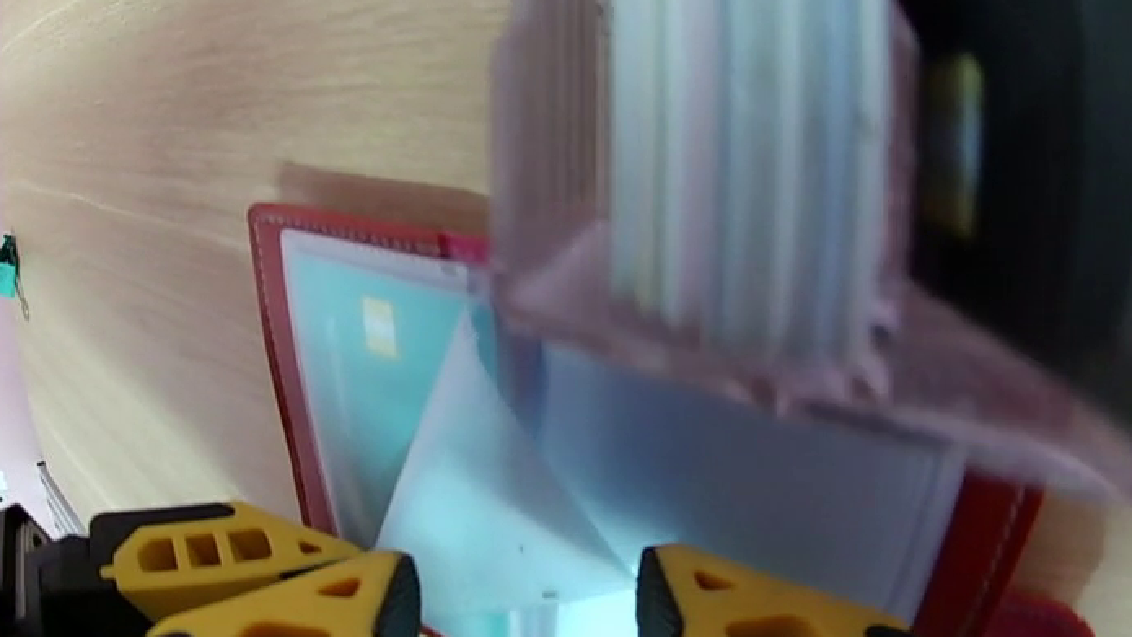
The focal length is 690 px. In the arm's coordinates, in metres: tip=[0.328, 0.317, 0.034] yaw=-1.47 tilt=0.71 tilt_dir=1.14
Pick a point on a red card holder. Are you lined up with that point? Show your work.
Red card holder: at (995, 512)
Going straight down, the gripper lands at: (598, 525)
Error right in the picture: about 0.062 m
Error up in the picture: about 0.014 m
Picture right, in the arm's axes = (cos(yaw), sin(yaw)) = (cos(-1.47), sin(-1.47)) = (0.101, -0.995)
Picture up, in the arm's axes = (-sin(yaw), cos(yaw)) = (0.995, 0.101)
Move = error right * picture right + error up * picture up = 0.062 * (0.101, -0.995) + 0.014 * (0.995, 0.101) = (0.020, -0.060) m
Goal = tip + move = (0.328, 0.317) + (0.020, -0.060) = (0.348, 0.257) m
Distance to move = sqrt(0.020^2 + (-0.060)^2) = 0.063 m
Lined up (within 0.02 m)? 0.063 >= 0.02, so no
